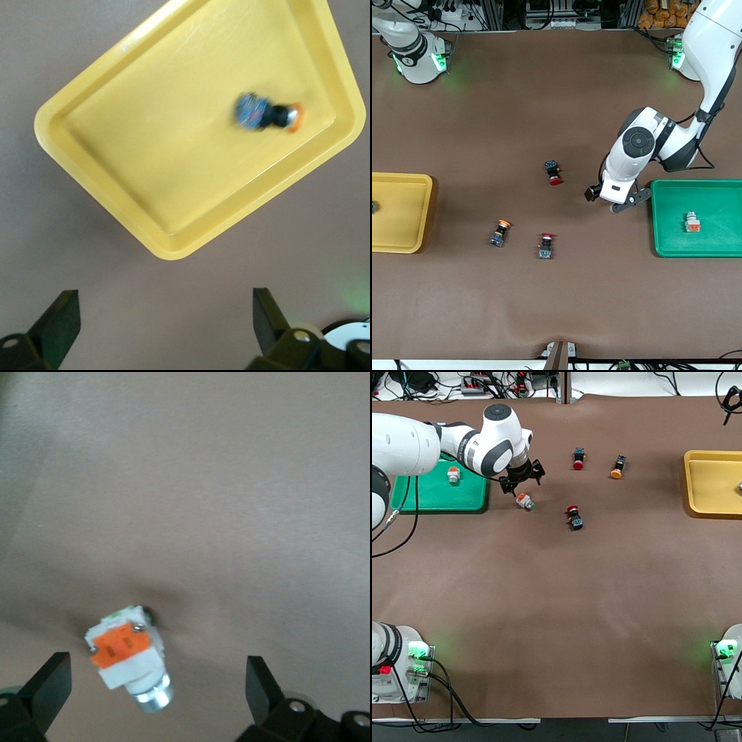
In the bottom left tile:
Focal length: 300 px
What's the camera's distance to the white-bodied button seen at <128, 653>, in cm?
16.7 centimetres.

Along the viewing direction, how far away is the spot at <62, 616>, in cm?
18.9 centimetres.

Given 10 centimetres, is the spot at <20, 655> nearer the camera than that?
No.

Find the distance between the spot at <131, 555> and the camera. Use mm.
185 millimetres.

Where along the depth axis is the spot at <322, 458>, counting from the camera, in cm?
18.3 centimetres.

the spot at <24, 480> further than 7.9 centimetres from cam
Yes.

